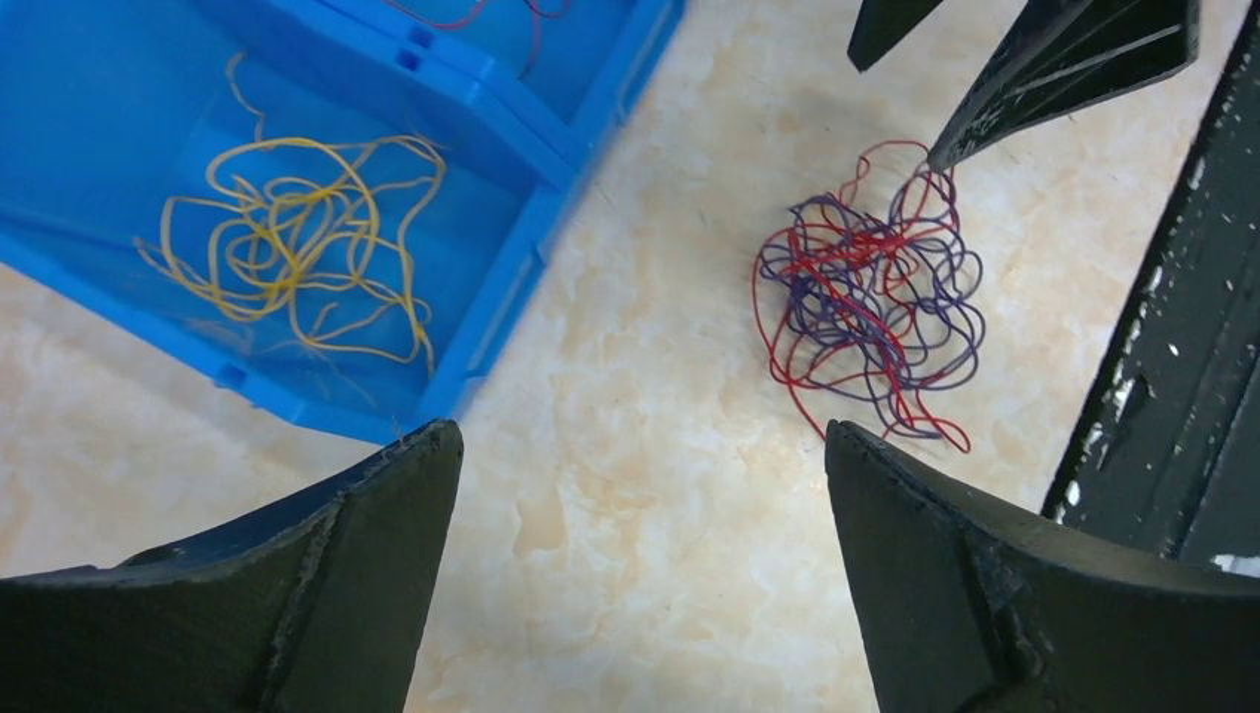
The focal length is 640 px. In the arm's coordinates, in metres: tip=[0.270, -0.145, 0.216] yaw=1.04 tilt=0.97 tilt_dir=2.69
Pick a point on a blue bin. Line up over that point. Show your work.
Blue bin: at (119, 110)
Spot straight below the gripper: (681, 426)
Gap right in the image ≈ -0.270 m
Gap up in the image ≈ 0.151 m
Image right, in the arm's axes = (cos(yaw), sin(yaw)) = (cos(1.04), sin(1.04)) = (0.506, 0.862)
Image up, in the arm's axes = (-sin(yaw), cos(yaw)) = (-0.862, 0.506)
Move = gap right × image right + gap up × image up = -0.270 × (0.506, 0.862) + 0.151 × (-0.862, 0.506) = (-0.267, -0.156) m
New position = tip + move = (0.270, -0.145) + (-0.267, -0.156) = (0.003, -0.301) m
Distance to move = √((-0.267)² + (-0.156)²) = 0.309 m
Lined up already (within 0.02 m)? 0.309 ≥ 0.02, so no
